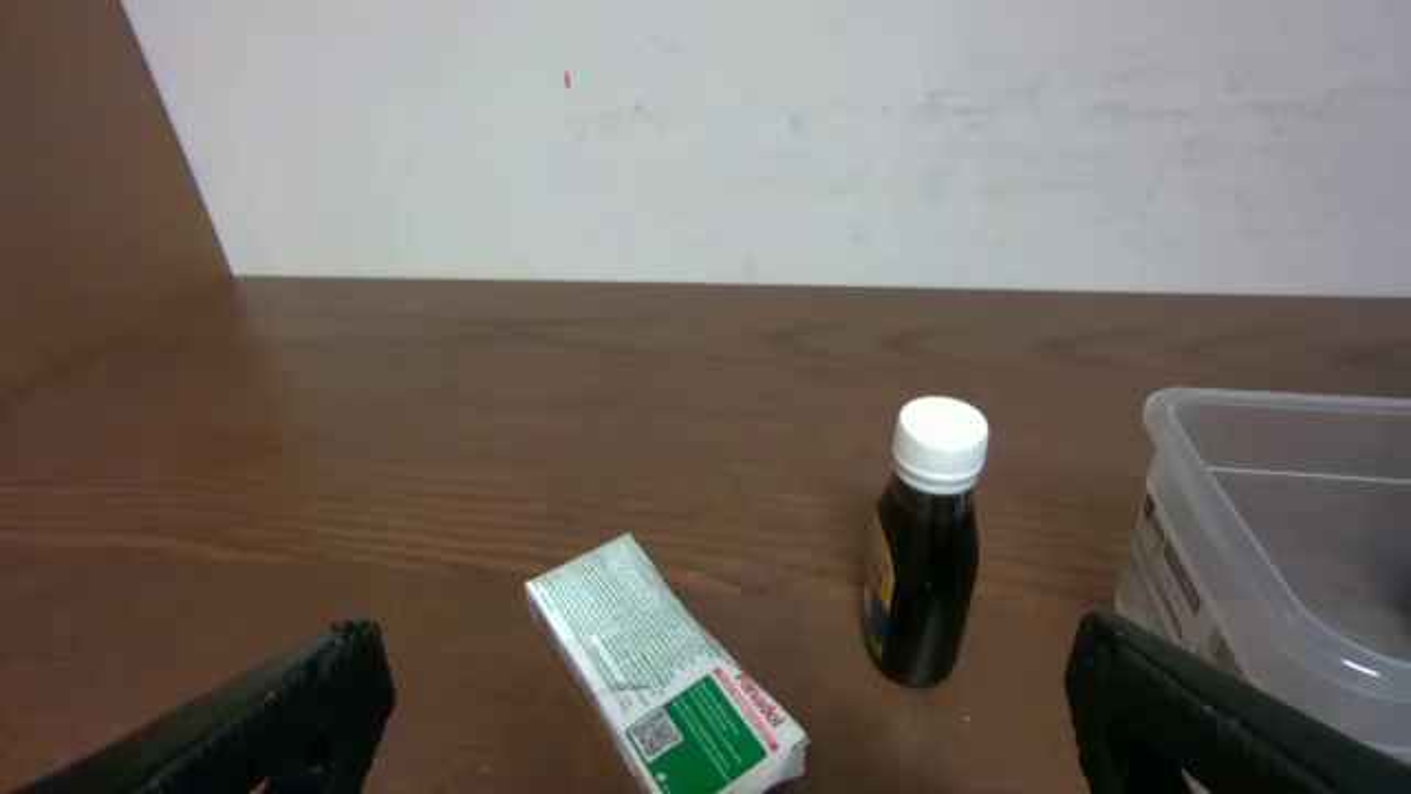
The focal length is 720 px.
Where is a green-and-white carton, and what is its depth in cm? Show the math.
Pixel: (708, 737)
Opposite edges: (603, 716), (718, 644)
Apparent size = √((718 - 603)² + (716 - 644)²) = 136 px
Actual size ≈ 4.6 cm
Distance from the camera = focal length · actual size / apparent size = 720 · 4.6 / 136 = 24.4 cm
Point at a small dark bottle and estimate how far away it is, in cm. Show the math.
Pixel: (922, 541)
Opposite edges: (869, 536), (977, 547)
Apparent size = √((977 - 869)² + (547 - 536)²) = 109 px
Actual size ≈ 3.7 cm
Distance from the camera = focal length · actual size / apparent size = 720 · 3.7 / 109 = 24.4 cm
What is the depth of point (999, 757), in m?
0.251
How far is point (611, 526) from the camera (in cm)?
36.1
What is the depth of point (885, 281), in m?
0.593
